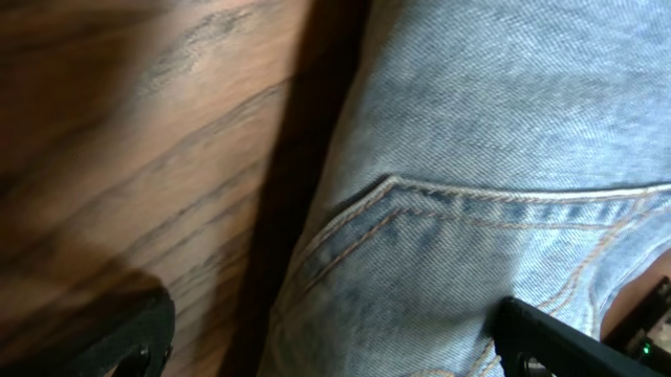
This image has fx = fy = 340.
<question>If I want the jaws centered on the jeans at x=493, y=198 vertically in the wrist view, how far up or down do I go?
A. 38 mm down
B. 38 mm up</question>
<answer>B.</answer>
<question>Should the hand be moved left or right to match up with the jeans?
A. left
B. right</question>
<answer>B.</answer>
